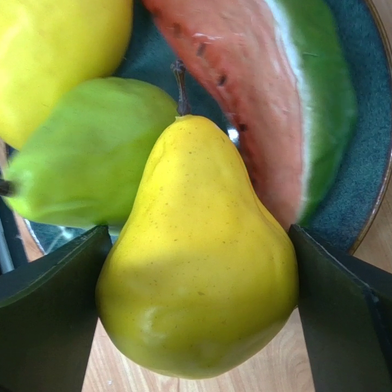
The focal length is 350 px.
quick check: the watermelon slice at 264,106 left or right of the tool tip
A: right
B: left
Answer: A
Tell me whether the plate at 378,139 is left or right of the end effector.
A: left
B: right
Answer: B
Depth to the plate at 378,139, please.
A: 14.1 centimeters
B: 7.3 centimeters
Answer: A
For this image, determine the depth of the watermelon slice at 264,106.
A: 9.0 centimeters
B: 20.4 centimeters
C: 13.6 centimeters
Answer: C
